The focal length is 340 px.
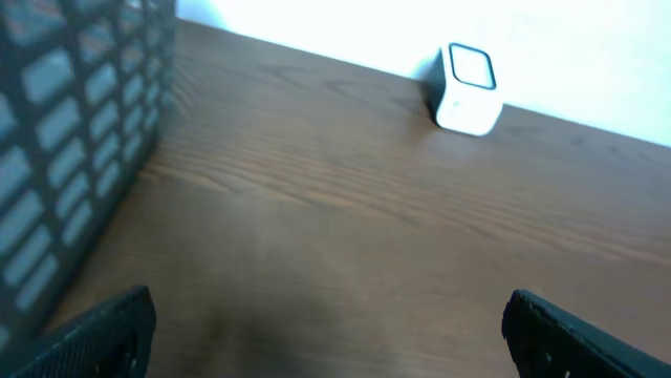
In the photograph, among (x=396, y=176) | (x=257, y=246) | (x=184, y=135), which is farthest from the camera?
(x=396, y=176)

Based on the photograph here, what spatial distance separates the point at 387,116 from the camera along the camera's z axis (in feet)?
1.55

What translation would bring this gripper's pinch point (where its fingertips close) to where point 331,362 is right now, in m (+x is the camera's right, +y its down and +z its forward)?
(-0.003, 0.078, 0.125)

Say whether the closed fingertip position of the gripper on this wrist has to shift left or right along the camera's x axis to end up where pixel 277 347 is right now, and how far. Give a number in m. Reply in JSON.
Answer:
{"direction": "left", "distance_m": 0.038}

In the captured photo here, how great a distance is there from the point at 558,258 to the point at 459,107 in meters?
0.23

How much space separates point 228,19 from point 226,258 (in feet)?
1.38

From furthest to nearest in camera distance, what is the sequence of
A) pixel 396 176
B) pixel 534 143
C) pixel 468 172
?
pixel 534 143, pixel 468 172, pixel 396 176

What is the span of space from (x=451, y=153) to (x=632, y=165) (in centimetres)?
39.1

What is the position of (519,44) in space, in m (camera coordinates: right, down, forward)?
(0.300, -0.241, 0.559)

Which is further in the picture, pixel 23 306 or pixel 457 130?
pixel 457 130

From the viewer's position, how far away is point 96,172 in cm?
19.3

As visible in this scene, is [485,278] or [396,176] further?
[396,176]

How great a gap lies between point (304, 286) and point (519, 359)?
18.5cm

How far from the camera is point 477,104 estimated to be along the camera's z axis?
46.4cm

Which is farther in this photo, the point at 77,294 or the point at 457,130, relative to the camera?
the point at 457,130

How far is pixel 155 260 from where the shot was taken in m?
0.24

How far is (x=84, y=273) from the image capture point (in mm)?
217

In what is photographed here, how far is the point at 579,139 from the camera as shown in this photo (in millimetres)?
607

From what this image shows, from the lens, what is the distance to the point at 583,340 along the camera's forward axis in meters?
0.07

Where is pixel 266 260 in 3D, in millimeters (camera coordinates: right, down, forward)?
(-55, 54, 260)

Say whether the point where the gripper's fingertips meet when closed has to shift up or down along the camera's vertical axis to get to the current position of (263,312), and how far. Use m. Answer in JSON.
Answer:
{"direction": "down", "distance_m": 0.049}

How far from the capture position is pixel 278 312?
0.23 meters

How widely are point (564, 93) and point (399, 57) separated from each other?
0.32 metres

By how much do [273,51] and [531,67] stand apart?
1.442 ft

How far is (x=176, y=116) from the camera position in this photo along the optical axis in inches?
13.89

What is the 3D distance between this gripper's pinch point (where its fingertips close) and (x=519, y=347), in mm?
48

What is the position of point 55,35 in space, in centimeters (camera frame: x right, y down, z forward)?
(-10.8, -5.9, 12.8)
